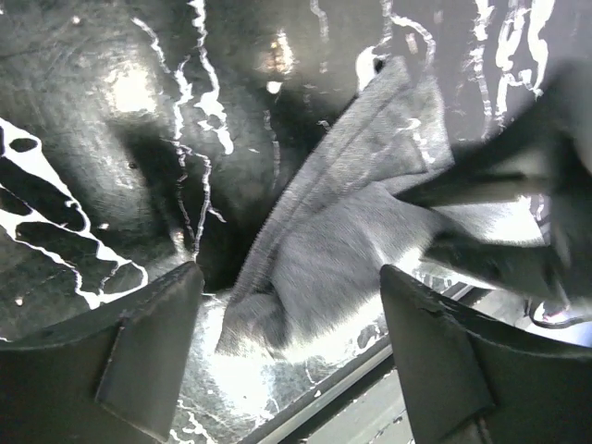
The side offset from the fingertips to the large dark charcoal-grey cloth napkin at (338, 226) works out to 0.02 meters right.
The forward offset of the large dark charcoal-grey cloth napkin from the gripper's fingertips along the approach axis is 0.03 meters.
